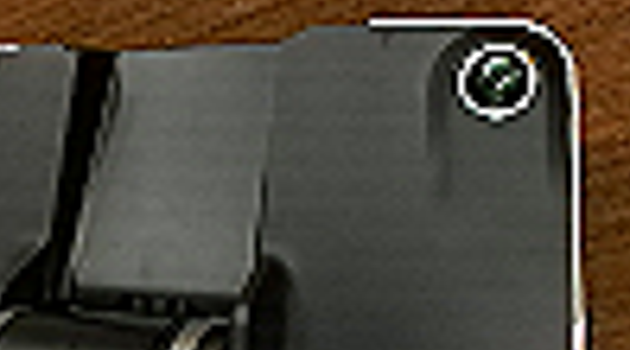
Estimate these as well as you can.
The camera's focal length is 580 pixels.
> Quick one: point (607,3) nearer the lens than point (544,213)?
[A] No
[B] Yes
A
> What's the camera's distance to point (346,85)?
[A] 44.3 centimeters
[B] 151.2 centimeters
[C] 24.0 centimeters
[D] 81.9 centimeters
A
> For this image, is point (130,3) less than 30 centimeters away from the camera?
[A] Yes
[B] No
B
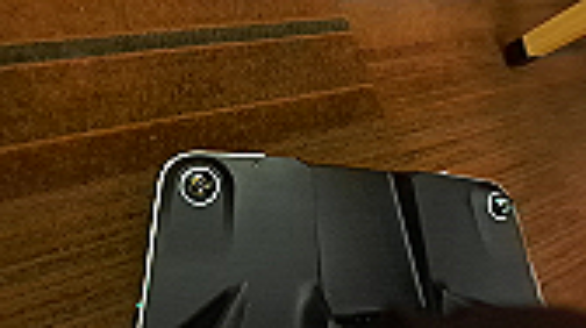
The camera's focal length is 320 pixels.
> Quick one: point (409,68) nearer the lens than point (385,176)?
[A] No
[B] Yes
A
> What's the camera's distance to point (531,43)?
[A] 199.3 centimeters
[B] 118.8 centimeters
B
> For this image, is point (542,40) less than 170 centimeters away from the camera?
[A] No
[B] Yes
B
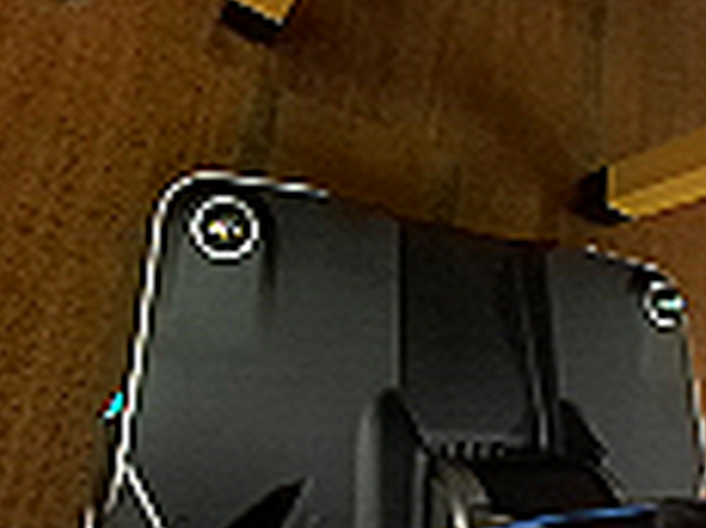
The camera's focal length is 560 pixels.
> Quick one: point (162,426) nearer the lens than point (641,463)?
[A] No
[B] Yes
B
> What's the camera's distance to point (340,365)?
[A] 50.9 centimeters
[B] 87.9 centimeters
A
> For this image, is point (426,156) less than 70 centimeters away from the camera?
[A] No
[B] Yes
A
